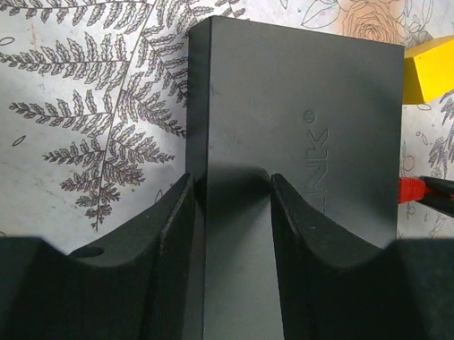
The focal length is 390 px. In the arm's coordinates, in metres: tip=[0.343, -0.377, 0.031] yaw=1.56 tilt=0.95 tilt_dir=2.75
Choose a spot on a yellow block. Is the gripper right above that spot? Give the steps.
Yellow block: at (443, 64)
Going straight down, the gripper lands at: (235, 177)
Offset right in the image ≈ 0.115 m
Offset up in the image ≈ 0.050 m
Image right, in the arm's axes = (cos(yaw), sin(yaw)) = (cos(1.56), sin(1.56)) = (0.011, 1.000)
Image up, in the arm's axes = (-sin(yaw), cos(yaw)) = (-1.000, 0.011)
Move = offset right · image right + offset up · image up = 0.115 · (0.011, 1.000) + 0.050 · (-1.000, 0.011) = (-0.049, 0.116) m
Goal = tip + move = (0.343, -0.377) + (-0.049, 0.116) = (0.294, -0.261) m
Length of the move = √((-0.049)² + 0.116²) = 0.126 m
Lined up (within 0.02 m)? 0.126 ≥ 0.02, so no
